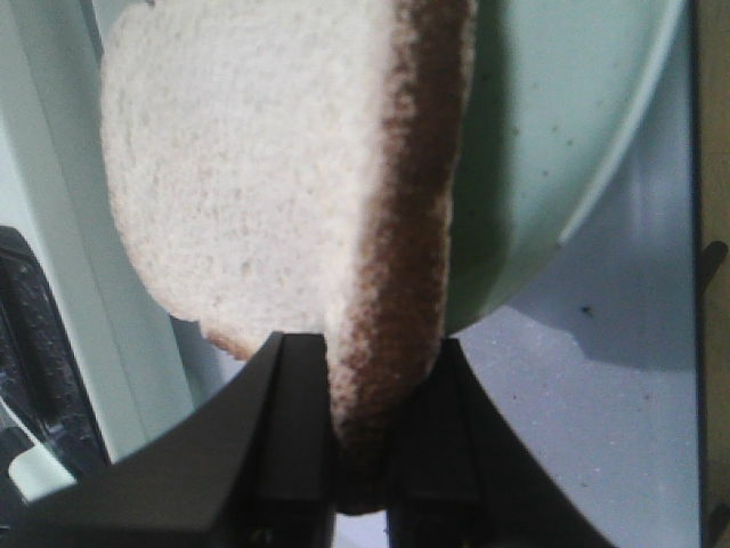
the point at <10, 218> vs the point at <453, 392> closest ... the point at <453, 392>
the point at <302, 249> distance from lens ... 0.121 m
camera depth of the point at <419, 414> ... 0.086 m
lens-to-point at <43, 49> distance ... 0.203 m
distance from camera to the point at <15, 160> ... 0.197 m
the point at <587, 459> distance from lens ... 0.133 m
Distance (the point at <43, 49>, the point at <453, 392>) ... 0.196 m
